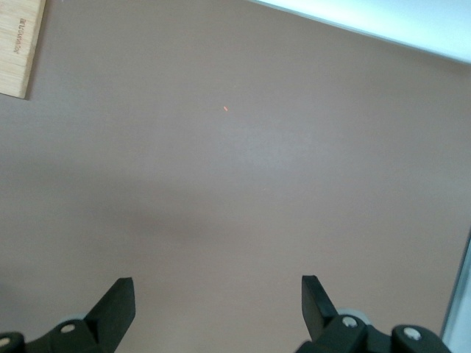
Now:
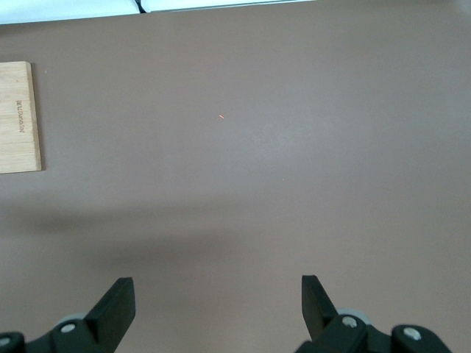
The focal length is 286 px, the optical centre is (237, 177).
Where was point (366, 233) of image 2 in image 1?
[325, 265]
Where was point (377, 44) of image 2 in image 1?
[392, 92]
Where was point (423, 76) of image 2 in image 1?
[423, 137]
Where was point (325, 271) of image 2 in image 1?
[275, 289]
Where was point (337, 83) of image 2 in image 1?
[344, 115]
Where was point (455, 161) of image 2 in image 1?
[425, 224]
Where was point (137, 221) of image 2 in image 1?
[107, 183]
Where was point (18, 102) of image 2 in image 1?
[22, 21]
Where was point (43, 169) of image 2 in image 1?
[25, 98]
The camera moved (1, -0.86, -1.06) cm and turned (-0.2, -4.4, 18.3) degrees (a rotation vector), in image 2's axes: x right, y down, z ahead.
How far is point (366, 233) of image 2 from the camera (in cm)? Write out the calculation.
Match in image 1: (325, 265)
Lens distortion: small
With the camera's turn undone = (325, 265) rotated by (0.2, 4.4, -18.3) degrees = (373, 230)
Shift in x = 373 - 366 = 7 px, too small to triangulate
Depth by eye ≈ 64.3 cm
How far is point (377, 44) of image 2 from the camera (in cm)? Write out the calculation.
Match in image 1: (392, 92)
Lens distortion: small
With the camera's turn undone = (392, 92) rotated by (0.2, 4.4, -18.3) degrees = (385, 37)
Shift in x = 385 - 377 = 8 px, too small to triangulate
Depth by eye ≈ 62.4 cm
